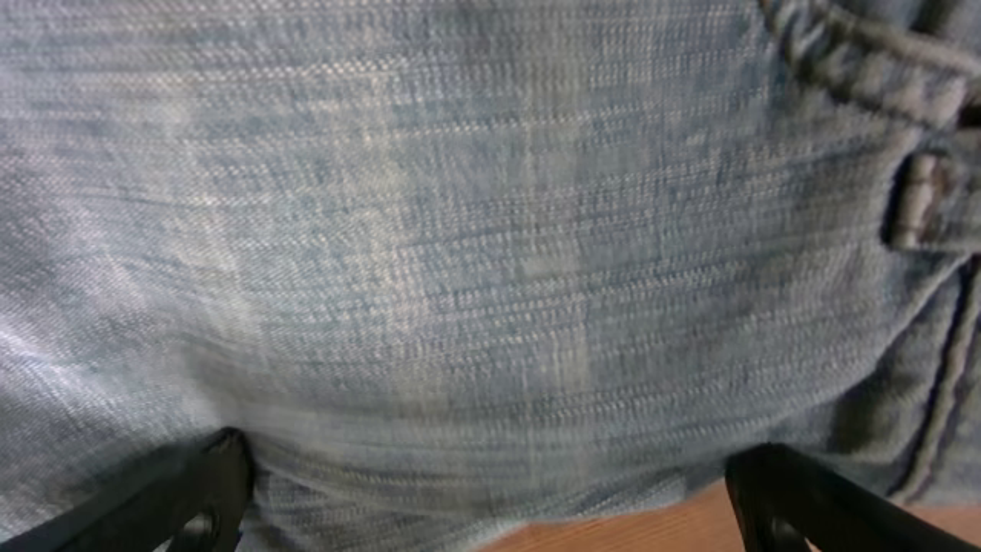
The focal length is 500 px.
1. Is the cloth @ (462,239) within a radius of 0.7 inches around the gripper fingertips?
no
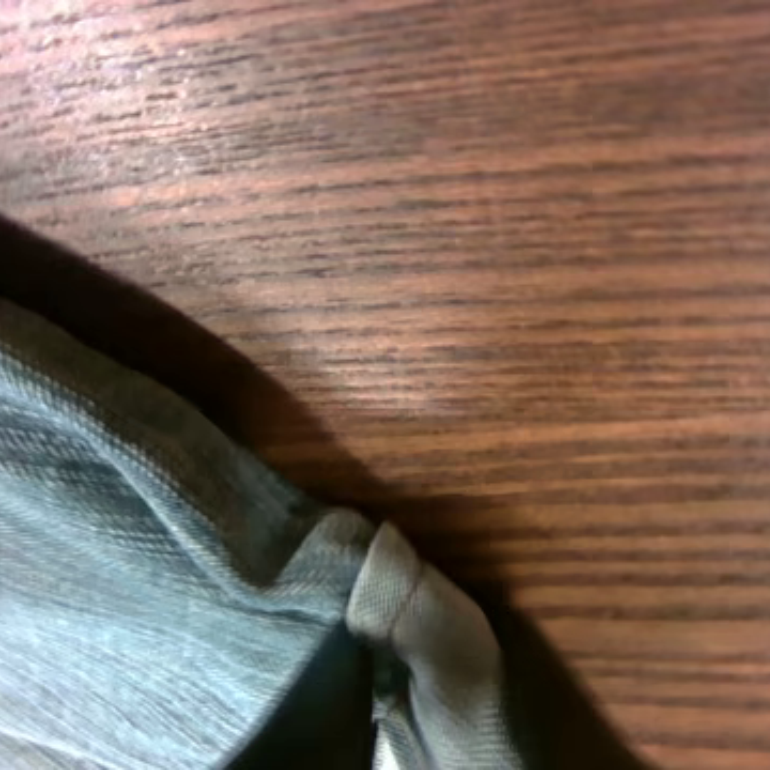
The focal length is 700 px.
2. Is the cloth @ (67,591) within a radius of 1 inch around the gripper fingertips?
no
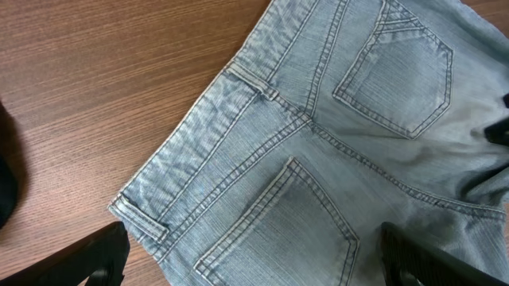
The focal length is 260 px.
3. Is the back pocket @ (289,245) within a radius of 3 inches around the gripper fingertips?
no
